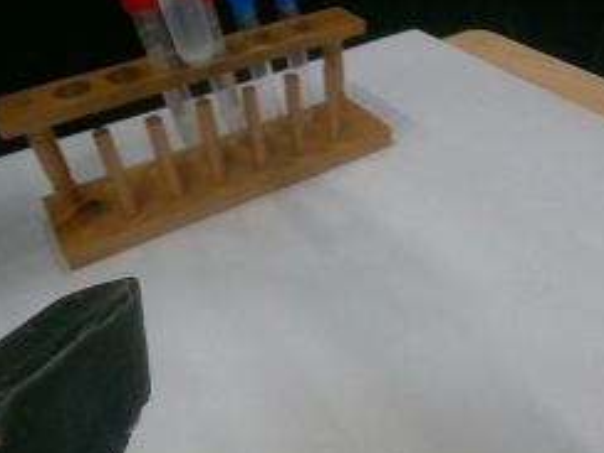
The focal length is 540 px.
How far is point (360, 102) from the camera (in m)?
0.465
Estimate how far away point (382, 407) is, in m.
0.251
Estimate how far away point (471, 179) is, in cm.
37.8
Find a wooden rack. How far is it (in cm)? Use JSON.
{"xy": [112, 214], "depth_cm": 34.0}
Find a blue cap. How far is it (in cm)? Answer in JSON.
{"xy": [246, 11], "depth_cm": 33.4}
